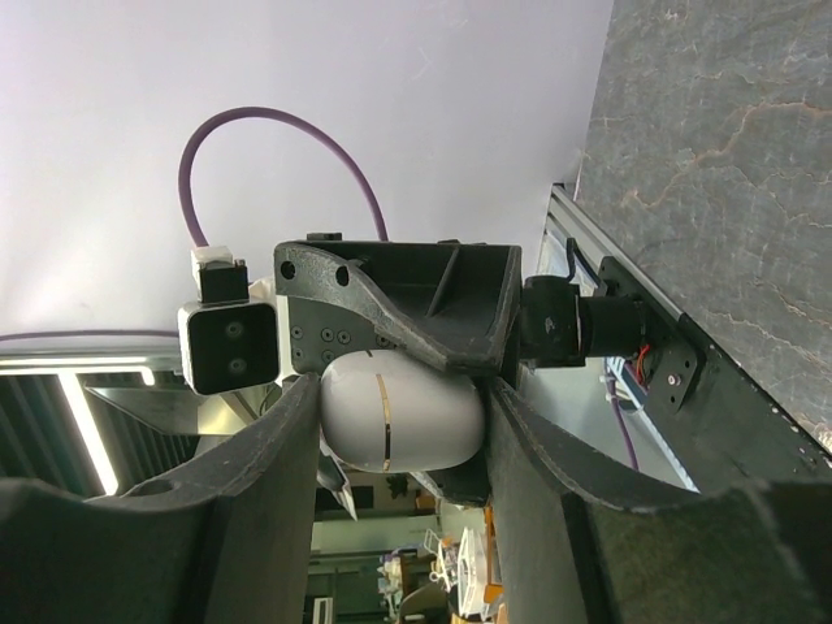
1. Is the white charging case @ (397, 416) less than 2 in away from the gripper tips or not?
yep
